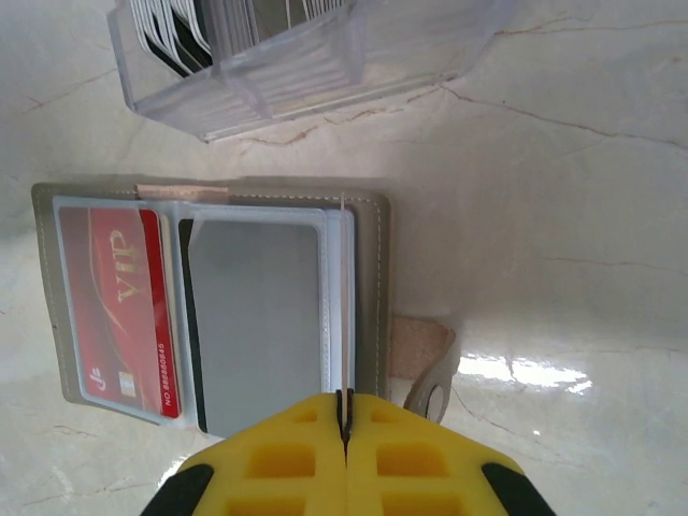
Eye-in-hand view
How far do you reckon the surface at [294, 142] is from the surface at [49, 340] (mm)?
Approximately 170 millimetres.
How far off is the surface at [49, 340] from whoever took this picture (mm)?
212 millimetres, roughly.
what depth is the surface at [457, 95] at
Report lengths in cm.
11.7 centimetres or so.
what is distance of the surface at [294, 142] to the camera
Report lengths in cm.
Somewhere near 13.8 centimetres.
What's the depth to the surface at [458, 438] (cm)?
It's about 7.0 centimetres away.
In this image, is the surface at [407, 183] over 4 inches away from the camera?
Yes.
